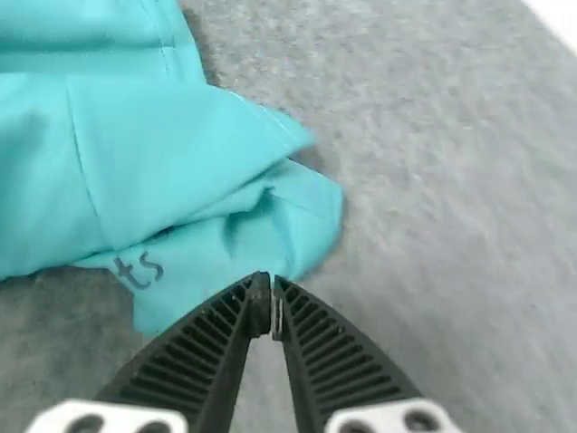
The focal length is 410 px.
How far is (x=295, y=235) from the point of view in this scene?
18.8cm

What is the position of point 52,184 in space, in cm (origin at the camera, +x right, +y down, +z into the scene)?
(-8.7, -1.2, 15.4)

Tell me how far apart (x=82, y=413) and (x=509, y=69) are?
11.98 inches

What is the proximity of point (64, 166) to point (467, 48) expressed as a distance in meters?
0.252

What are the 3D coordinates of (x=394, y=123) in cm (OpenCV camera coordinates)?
(6.4, -5.6, 24.6)

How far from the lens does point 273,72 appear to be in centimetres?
23.9

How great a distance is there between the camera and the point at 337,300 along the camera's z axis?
21.2cm

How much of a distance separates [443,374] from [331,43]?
20.1 cm

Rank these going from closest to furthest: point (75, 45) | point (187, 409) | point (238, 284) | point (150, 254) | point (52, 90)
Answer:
point (187, 409), point (238, 284), point (52, 90), point (150, 254), point (75, 45)

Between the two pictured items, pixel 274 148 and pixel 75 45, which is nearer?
pixel 274 148

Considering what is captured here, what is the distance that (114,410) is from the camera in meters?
0.071

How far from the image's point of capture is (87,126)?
15.4 cm

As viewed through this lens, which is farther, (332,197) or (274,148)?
(332,197)

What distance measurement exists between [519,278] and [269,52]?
19.7cm

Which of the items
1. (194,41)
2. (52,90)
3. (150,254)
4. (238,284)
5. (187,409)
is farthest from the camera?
(194,41)

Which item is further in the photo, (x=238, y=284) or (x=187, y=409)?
(x=238, y=284)

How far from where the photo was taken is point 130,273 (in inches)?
6.89

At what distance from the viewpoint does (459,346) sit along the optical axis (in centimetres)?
21.7

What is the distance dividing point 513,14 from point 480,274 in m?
0.192

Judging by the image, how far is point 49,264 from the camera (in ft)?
0.564

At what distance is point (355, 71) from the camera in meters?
0.250

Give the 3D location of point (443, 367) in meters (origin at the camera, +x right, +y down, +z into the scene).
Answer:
(0.081, 0.079, 0.213)

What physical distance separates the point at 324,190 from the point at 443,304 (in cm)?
9.3
